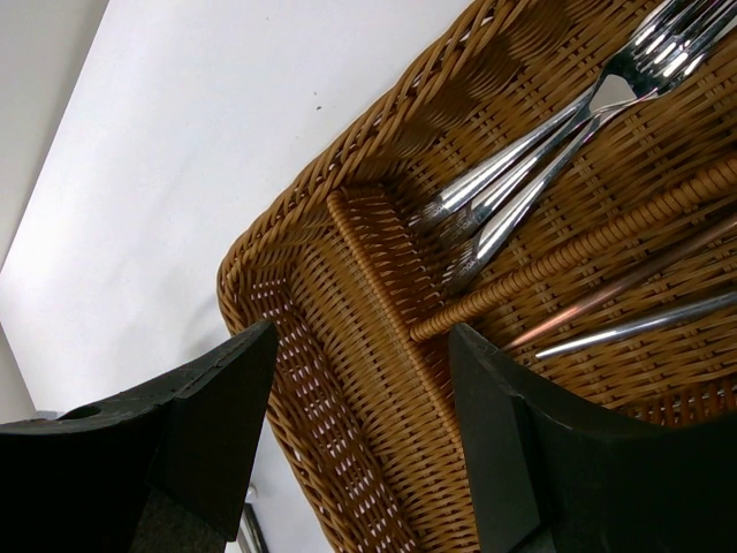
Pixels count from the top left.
distant one of the surface at (171, 381), the surface at (314, 270)	the surface at (314, 270)
further back: the surface at (35, 153) or the surface at (381, 263)	the surface at (35, 153)
the surface at (166, 485) camera depth	7 centimeters
less depth (the surface at (295, 38) vs the surface at (442, 131))	the surface at (442, 131)
